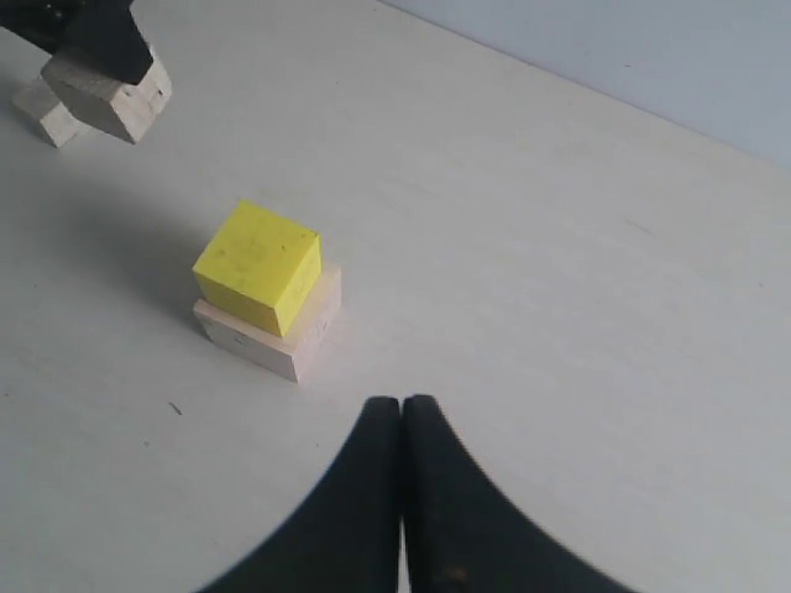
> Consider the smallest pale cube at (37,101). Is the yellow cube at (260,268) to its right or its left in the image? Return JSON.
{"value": "right"}
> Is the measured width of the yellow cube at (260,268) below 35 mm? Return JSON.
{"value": false}
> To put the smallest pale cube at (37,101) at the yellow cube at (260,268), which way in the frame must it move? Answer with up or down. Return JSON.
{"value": "down"}
